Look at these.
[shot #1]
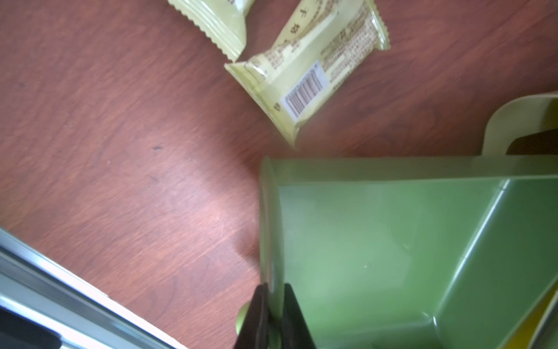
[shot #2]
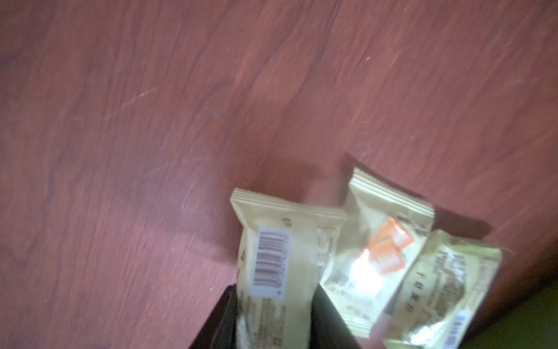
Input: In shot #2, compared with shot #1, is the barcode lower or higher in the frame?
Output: lower
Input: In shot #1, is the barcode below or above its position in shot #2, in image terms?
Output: above
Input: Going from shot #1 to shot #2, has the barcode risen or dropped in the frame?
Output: dropped
